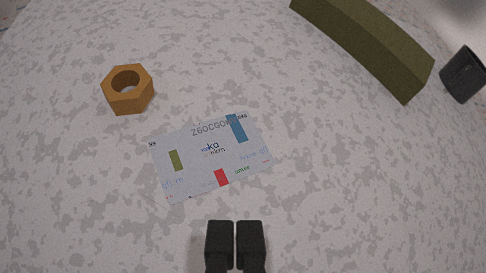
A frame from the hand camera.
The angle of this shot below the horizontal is 59 degrees.
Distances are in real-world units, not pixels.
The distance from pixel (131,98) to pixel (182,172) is 67 mm.
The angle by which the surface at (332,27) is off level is 90 degrees.
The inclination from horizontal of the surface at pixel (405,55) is 0 degrees.
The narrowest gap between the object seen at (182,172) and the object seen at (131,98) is 25 mm.
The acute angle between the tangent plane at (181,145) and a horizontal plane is 0 degrees.
